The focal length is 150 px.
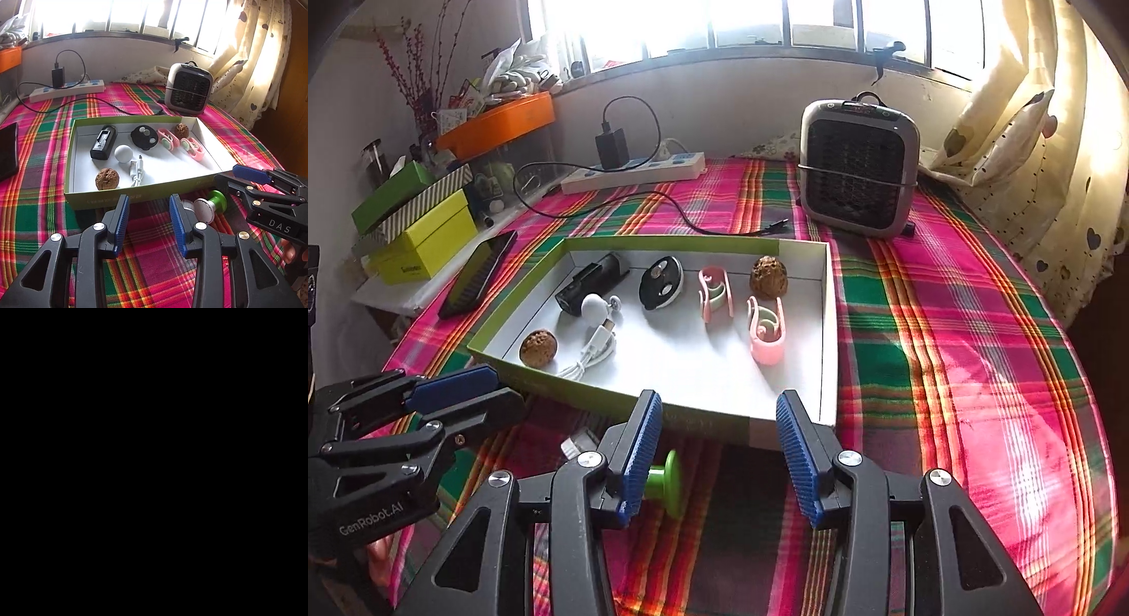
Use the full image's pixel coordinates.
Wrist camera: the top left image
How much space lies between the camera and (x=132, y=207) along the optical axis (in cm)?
16.2

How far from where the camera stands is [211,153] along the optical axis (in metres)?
0.26

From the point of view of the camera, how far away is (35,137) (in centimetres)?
21.2

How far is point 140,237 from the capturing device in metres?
0.14

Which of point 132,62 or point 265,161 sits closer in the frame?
point 265,161

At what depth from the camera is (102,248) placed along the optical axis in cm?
6.1

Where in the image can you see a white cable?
[137, 171]

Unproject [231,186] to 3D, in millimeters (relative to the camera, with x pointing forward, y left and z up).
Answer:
(134, -81, -33)

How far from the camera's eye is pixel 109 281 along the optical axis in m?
0.09

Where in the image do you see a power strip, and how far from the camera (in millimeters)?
(66, 91), 358 millimeters

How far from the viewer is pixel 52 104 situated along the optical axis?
1.059 ft

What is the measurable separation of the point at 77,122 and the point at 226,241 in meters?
0.25

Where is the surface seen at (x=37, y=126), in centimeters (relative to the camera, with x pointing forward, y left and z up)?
(23.6, 25.0, 6.3)

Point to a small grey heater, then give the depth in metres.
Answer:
(188, 88), 0.342 metres

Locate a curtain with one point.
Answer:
(255, 59)

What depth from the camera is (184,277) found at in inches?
4.25

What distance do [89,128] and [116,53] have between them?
437 millimetres

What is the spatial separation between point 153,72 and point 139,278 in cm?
61.8

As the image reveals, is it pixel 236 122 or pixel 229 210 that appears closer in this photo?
pixel 229 210

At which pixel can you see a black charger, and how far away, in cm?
(104, 142), 20.3 cm

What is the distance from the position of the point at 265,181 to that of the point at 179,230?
146 mm

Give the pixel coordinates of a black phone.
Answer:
[3,154]

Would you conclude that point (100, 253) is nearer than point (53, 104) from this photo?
Yes
